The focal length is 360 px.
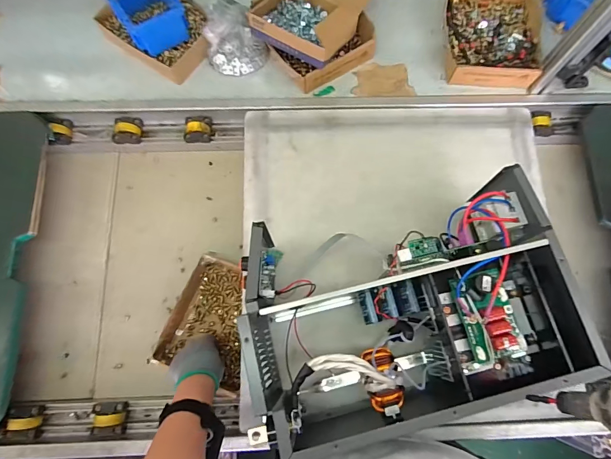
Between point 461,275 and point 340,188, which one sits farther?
point 340,188

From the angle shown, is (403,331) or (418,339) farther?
(418,339)

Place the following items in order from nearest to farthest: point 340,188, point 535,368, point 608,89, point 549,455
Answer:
point 535,368 < point 340,188 < point 608,89 < point 549,455

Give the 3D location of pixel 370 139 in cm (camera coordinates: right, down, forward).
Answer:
(13.7, -18.7, 75.0)

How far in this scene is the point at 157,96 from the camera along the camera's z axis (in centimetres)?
79.5

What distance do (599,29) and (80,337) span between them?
3.571 ft

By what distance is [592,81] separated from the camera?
0.73 meters

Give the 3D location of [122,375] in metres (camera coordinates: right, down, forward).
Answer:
(-0.348, 0.280, 0.702)

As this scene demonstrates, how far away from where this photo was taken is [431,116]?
0.76 metres

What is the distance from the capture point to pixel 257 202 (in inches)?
27.95

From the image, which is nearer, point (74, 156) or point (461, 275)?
point (461, 275)

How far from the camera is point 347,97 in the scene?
76.6 centimetres

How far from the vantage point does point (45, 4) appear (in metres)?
0.80

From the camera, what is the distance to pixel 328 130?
2.457ft

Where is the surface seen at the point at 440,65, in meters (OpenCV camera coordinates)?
(0.292, -0.353, 0.767)

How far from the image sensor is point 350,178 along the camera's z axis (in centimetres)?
73.0

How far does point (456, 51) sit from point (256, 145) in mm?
464

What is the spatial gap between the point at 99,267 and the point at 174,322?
0.695 ft

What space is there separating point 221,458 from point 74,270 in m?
0.60

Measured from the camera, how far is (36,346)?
0.70 m

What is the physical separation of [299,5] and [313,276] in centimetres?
56.3

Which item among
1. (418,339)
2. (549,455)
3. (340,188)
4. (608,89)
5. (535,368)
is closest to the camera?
(535,368)

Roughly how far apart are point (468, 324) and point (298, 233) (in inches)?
13.65
